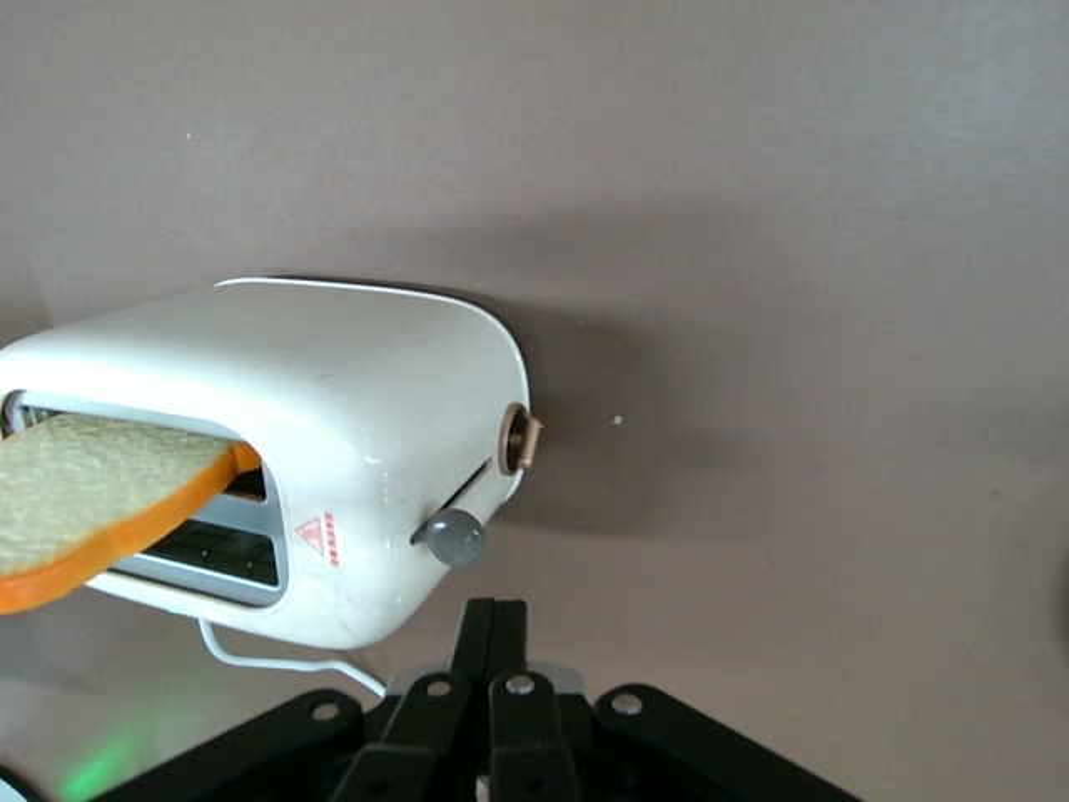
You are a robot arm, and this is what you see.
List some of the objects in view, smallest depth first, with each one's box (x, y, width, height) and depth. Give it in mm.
- bread slice: [0, 414, 259, 199], 240 mm
- white toaster: [0, 279, 540, 369], 246 mm

